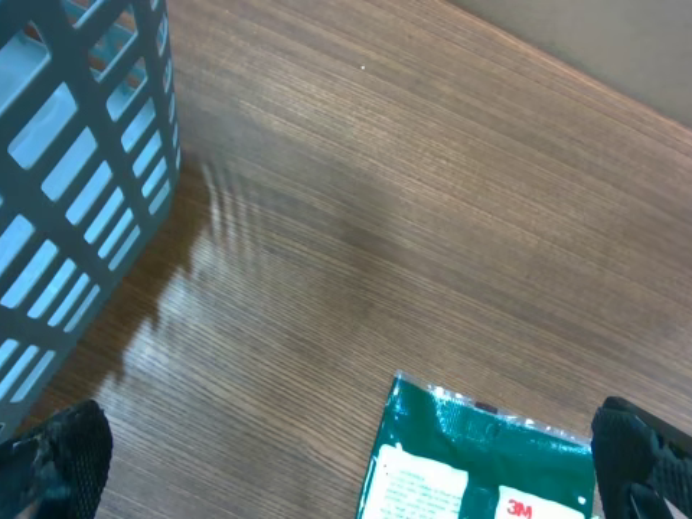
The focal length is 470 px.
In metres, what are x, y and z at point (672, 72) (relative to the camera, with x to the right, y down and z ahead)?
(0.271, -0.155, 0.380)

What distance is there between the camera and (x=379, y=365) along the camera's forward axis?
29.8 cm

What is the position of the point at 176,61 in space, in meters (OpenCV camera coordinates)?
(-0.130, -0.152, 0.359)

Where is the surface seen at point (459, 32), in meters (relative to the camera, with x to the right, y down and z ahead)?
(0.100, -0.200, 0.409)

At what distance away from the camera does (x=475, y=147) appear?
368 mm

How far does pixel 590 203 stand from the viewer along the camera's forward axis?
365mm

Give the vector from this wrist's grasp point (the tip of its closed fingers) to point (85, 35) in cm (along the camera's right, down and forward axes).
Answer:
(-8.0, -10.2, 4.8)

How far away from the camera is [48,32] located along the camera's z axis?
0.128 meters

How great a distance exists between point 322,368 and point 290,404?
1.13 inches

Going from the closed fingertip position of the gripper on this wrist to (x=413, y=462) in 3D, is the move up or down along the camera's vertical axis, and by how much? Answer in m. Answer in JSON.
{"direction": "down", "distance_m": 0.084}

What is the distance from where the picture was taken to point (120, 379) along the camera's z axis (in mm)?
275

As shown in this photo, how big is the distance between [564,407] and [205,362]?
23.3 centimetres

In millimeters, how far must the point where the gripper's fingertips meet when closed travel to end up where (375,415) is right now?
202

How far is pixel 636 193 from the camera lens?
1.227 feet

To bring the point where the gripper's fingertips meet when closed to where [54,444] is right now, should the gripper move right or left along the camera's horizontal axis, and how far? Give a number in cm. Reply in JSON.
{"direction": "left", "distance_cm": 4.9}

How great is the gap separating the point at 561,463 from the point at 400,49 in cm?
33.3

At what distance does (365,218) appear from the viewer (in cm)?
33.3

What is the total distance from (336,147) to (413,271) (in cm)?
11.0

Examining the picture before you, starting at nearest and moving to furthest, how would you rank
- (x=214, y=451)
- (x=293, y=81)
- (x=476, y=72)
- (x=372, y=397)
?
(x=214, y=451), (x=372, y=397), (x=293, y=81), (x=476, y=72)

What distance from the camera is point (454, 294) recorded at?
32.2 cm

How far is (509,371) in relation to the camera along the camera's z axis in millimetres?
308

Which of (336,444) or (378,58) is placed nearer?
(336,444)

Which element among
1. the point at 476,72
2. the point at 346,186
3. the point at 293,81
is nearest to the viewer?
the point at 346,186

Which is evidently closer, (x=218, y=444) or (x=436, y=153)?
(x=218, y=444)

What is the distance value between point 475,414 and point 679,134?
31.7cm
